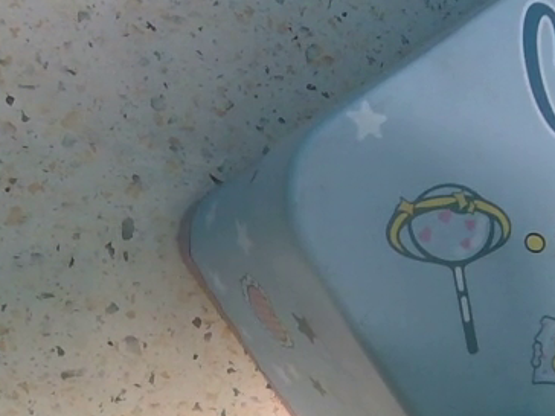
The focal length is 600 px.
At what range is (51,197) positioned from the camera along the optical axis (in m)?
0.14

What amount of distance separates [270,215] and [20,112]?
83 millimetres

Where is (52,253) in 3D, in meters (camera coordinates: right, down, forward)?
(-0.054, 0.011, 0.138)

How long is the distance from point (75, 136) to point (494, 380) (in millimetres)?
108

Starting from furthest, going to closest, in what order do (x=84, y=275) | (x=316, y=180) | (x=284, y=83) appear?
(x=284, y=83), (x=84, y=275), (x=316, y=180)

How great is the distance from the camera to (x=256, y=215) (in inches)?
3.72

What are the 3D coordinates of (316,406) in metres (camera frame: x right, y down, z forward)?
(0.008, 0.043, 0.127)

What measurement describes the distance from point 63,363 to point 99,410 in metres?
0.01

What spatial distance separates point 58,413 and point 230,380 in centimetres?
4.3

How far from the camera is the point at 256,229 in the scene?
9.6 centimetres

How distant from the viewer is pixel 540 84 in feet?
0.33

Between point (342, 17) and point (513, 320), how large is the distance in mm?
115

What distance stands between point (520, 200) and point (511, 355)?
25 mm

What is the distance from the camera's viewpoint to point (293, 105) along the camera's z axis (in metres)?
0.17

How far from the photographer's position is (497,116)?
97 millimetres

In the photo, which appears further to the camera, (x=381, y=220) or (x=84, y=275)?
(x=84, y=275)

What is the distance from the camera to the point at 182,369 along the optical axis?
0.15 m

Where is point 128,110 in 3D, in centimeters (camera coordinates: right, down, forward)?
(-3.8, -2.5, 15.0)

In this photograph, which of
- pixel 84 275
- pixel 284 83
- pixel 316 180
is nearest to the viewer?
pixel 316 180

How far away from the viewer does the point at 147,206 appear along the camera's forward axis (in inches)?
5.86

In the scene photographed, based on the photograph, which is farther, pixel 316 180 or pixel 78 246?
pixel 78 246

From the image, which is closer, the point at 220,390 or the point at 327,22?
the point at 220,390

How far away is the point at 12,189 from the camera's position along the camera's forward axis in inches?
5.39
